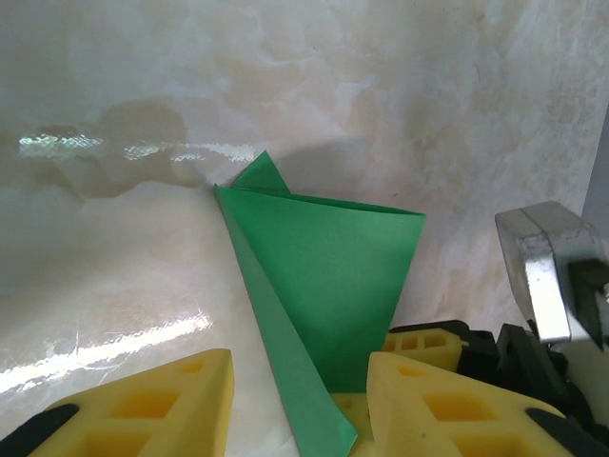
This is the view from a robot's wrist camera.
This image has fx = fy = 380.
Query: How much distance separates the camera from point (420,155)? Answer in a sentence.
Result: The camera sees point (420,155) at a depth of 21.1 centimetres.
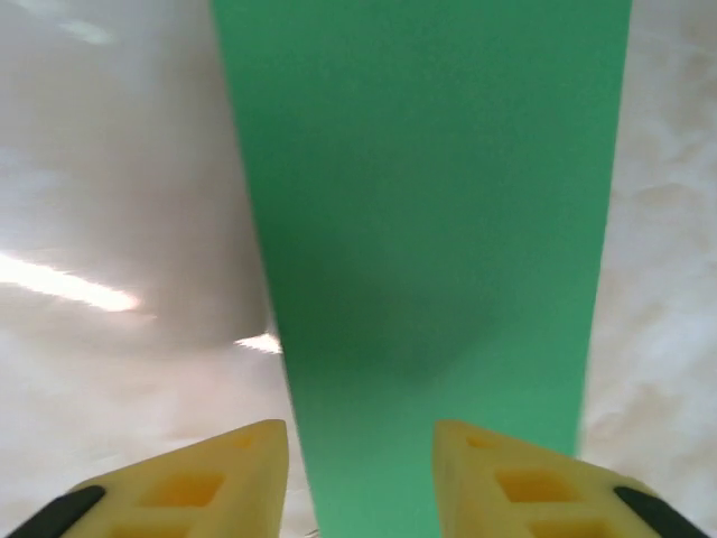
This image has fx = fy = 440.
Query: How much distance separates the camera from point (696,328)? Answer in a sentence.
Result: The camera sees point (696,328) at a depth of 15.7 centimetres.
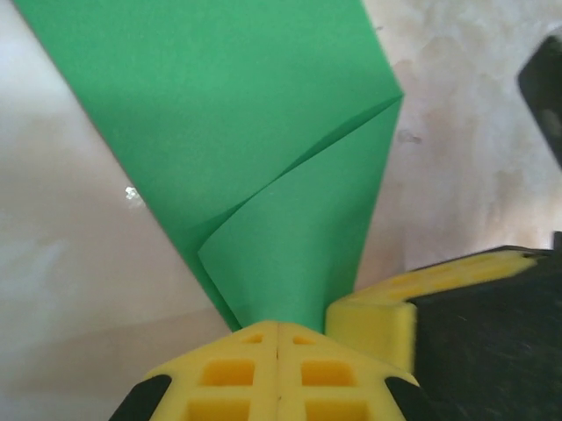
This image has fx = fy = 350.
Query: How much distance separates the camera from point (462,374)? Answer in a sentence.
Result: The camera sees point (462,374) at a depth of 7.6 centimetres.
